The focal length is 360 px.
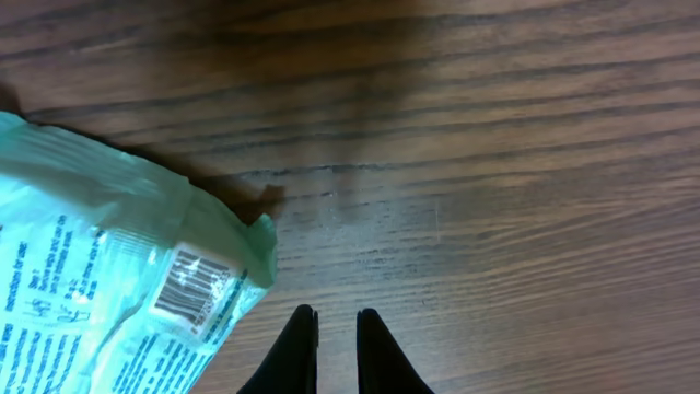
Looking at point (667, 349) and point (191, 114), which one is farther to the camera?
point (667, 349)

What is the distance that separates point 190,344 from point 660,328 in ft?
0.655

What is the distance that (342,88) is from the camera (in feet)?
0.277

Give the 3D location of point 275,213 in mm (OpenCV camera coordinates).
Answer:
(-21, 5, 105)

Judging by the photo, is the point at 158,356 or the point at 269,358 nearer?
the point at 269,358

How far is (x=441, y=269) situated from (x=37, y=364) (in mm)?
120

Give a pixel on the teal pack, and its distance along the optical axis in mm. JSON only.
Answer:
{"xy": [104, 263], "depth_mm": 81}

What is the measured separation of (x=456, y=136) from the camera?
0.310ft

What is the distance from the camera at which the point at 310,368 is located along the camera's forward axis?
67 mm

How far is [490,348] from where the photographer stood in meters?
0.160

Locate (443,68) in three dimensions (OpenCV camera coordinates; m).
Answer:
(0.023, -0.030, 0.083)

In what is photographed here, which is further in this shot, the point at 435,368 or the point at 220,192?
the point at 435,368

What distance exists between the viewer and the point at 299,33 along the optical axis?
0.251ft

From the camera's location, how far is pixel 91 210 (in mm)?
78

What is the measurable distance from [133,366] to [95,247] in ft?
0.126

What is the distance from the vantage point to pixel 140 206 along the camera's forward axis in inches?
3.28

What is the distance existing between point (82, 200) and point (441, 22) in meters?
0.088

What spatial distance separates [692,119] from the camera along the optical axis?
97 millimetres
